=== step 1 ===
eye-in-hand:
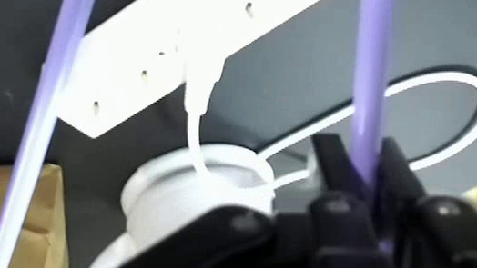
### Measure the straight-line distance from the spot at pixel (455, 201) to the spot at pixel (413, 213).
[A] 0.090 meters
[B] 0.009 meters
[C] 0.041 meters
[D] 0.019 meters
B

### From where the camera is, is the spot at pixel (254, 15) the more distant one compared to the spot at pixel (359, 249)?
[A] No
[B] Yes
B

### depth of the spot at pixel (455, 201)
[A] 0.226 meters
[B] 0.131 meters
B

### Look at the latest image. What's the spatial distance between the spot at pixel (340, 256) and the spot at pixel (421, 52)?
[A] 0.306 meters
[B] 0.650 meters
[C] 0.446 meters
C

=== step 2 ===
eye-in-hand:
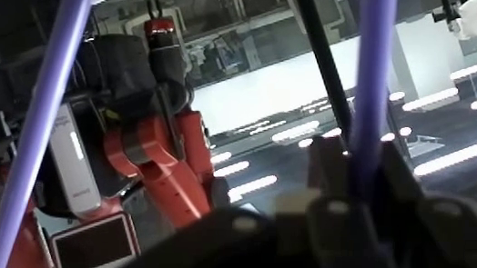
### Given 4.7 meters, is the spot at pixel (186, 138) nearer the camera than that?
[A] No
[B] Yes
B

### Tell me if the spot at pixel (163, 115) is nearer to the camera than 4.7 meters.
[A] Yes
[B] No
A

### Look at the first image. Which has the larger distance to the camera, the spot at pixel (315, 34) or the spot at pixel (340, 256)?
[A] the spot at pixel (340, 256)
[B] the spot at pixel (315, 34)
B

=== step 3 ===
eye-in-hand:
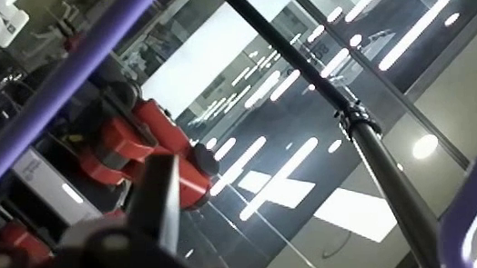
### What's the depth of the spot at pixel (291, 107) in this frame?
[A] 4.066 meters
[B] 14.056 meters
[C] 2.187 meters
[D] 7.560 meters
A

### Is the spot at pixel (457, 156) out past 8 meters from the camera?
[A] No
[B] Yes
A

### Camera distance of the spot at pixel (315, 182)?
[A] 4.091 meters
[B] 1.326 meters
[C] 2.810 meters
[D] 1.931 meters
A

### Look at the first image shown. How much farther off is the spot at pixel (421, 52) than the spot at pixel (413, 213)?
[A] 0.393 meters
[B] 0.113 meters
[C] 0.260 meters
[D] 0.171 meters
A

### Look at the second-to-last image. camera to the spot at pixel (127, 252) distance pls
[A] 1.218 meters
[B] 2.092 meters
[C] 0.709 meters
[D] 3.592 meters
B

